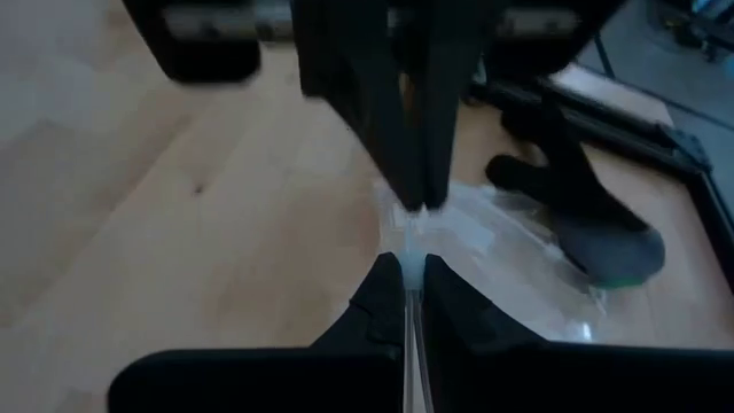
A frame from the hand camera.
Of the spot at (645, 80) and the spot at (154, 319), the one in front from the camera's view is the spot at (154, 319).
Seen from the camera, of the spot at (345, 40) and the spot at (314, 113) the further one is the spot at (314, 113).
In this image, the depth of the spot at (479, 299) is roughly 0.075m.
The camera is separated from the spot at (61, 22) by 0.323m.
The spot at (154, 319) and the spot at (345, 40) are 0.184m apart.
